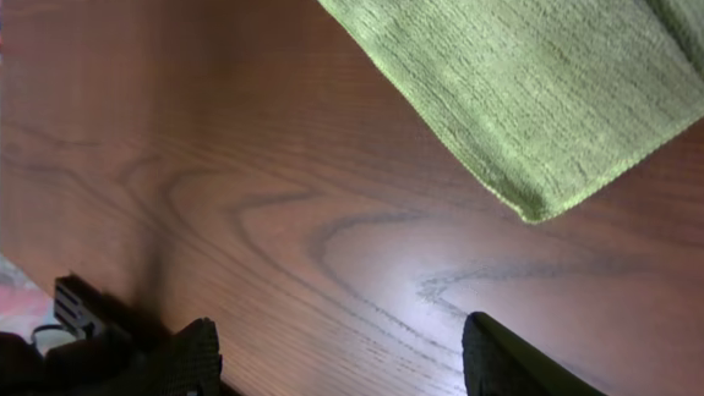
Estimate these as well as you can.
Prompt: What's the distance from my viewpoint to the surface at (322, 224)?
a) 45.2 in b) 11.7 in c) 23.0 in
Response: b)

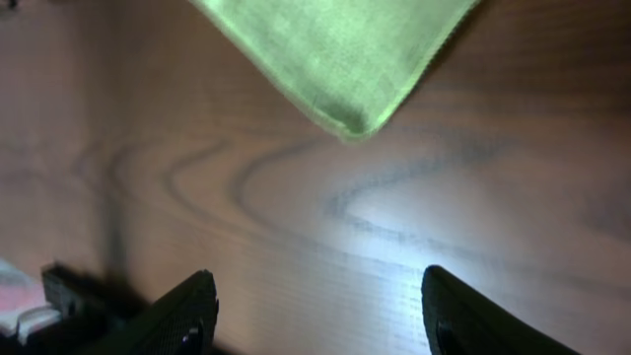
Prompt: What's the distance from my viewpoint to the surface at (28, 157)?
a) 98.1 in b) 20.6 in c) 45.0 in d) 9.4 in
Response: b)

